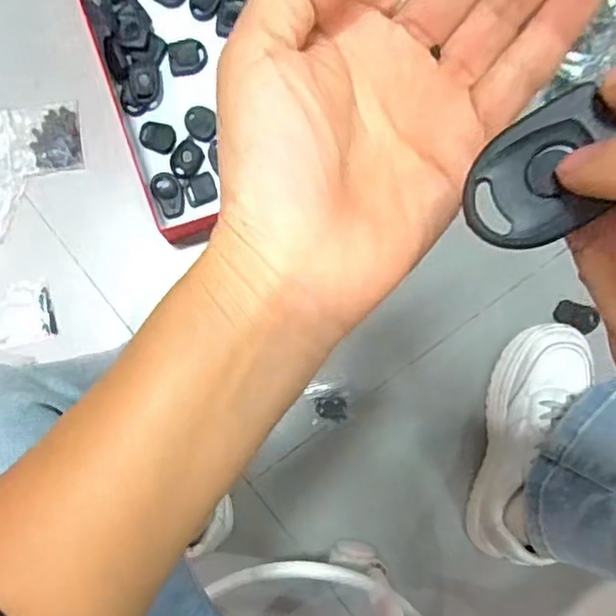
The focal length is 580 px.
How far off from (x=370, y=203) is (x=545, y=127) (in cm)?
4.7

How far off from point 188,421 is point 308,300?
5.0 cm

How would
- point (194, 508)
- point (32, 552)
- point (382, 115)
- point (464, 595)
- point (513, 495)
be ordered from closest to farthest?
point (32, 552) → point (194, 508) → point (382, 115) → point (513, 495) → point (464, 595)

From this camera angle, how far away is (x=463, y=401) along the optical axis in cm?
66.3

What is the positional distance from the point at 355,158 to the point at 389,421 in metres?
0.501

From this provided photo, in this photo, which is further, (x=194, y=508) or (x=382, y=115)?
(x=382, y=115)

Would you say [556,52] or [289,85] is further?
[556,52]

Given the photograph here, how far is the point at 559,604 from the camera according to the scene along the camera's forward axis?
0.663 meters

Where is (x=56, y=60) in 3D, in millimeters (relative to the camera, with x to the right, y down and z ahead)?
(-270, -251, 656)

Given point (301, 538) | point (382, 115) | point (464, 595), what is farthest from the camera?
point (464, 595)

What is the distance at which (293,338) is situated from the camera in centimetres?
17.5

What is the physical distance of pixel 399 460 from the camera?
0.657 m

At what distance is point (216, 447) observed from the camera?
17.2cm

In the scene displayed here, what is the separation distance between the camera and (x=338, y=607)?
2.062ft

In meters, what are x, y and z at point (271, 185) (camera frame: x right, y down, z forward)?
(-0.011, -0.030, 0.168)

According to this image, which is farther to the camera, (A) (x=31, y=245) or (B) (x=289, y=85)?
(A) (x=31, y=245)

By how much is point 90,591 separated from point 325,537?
526 millimetres

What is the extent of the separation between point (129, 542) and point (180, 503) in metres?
0.019

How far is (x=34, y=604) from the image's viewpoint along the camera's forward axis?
0.486 ft

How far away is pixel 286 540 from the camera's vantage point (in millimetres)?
638

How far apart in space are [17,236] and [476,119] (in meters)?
0.578

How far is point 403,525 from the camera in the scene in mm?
649

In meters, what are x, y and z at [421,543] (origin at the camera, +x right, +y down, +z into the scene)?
(0.130, 0.275, 0.648)
